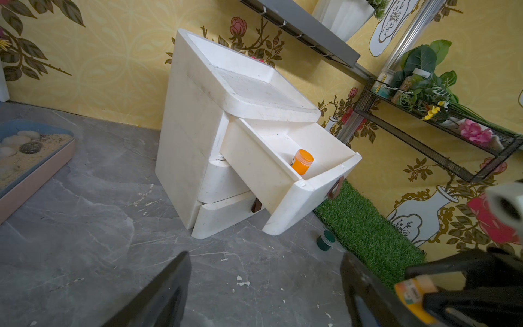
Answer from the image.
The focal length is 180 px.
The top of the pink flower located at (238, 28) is 0.337 meters above the floor.
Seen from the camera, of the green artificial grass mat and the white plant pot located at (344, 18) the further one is the green artificial grass mat.
